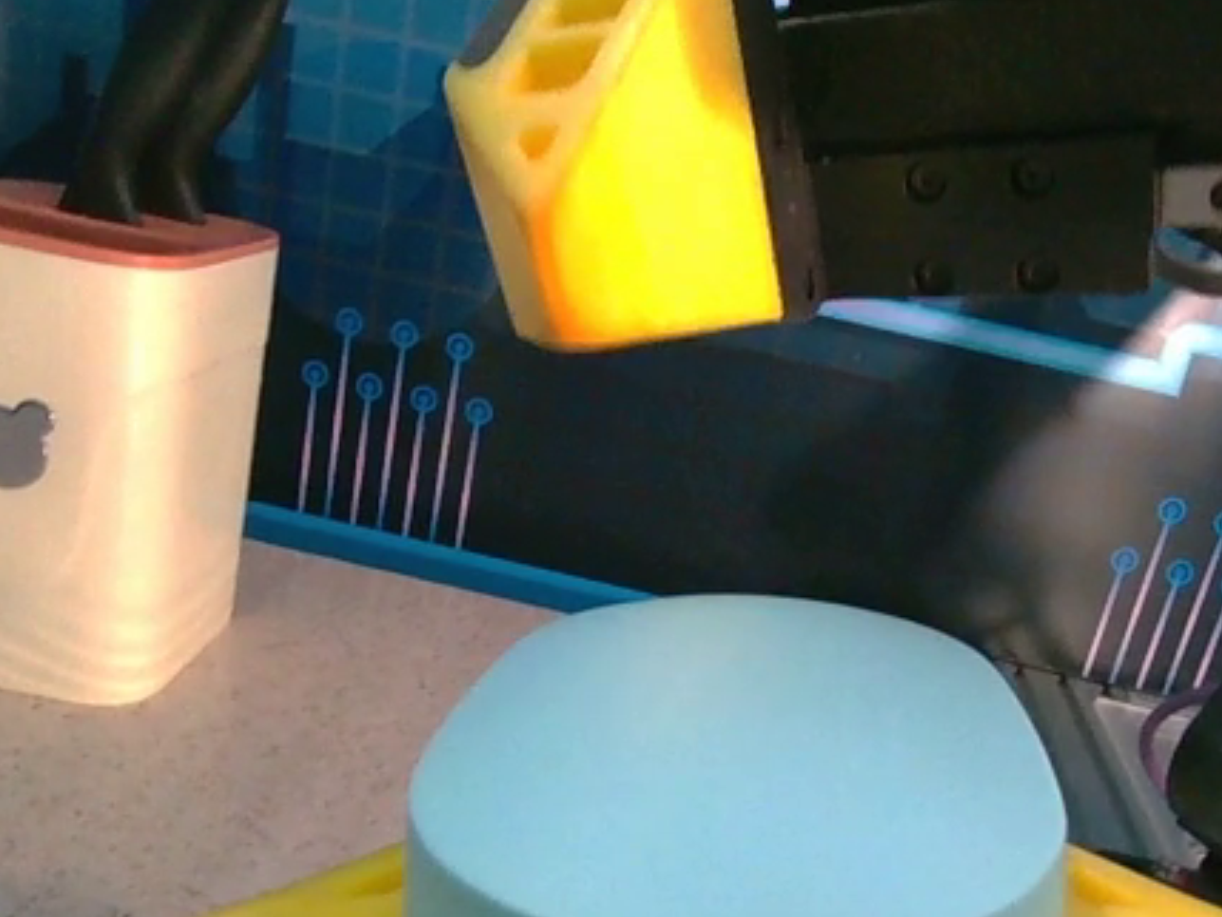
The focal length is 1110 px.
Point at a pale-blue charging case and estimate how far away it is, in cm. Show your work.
Pixel: (736, 864)
Opposite edges: (405, 889), (1063, 889)
Span in pixels = 1063 − 405 = 658 px
True span ≈ 3.5 cm
Distance from the camera = focal length × true span / span in pixels = 1110 × 3.5 / 658 = 5.9 cm
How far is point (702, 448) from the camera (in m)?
0.715
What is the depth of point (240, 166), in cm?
68.3
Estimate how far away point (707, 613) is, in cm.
8.7
